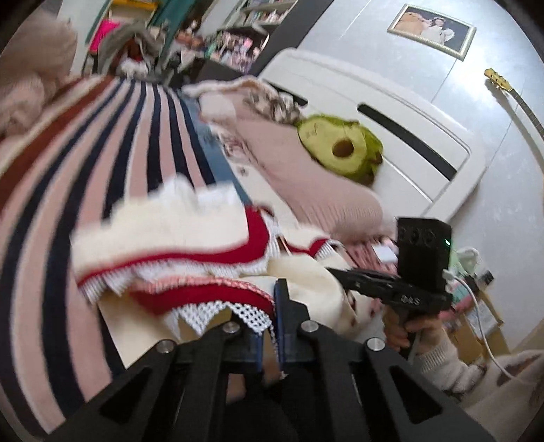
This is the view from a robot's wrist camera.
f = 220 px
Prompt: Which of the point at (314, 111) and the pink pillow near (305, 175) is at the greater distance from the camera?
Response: That would be the point at (314, 111).

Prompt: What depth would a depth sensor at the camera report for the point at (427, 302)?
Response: It's about 6.4 inches away.

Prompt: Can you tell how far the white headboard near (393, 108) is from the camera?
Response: It's roughly 29.2 inches from the lens.

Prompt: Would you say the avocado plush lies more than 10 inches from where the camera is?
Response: yes

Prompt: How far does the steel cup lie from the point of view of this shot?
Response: I can't find the steel cup in this picture.

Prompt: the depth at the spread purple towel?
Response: I can't tell, because I don't see any spread purple towel.

